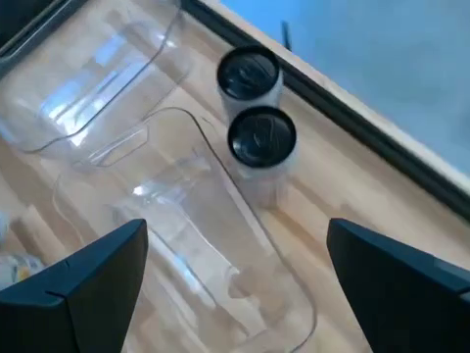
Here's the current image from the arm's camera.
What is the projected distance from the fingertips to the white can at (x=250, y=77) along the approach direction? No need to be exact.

0.18m forward.

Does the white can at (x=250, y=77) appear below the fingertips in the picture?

No.

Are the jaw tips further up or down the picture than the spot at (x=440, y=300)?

In the picture, the jaw tips appear further up.

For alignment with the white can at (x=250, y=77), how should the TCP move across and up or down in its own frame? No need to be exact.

Move 0.02m right and 0.04m up.

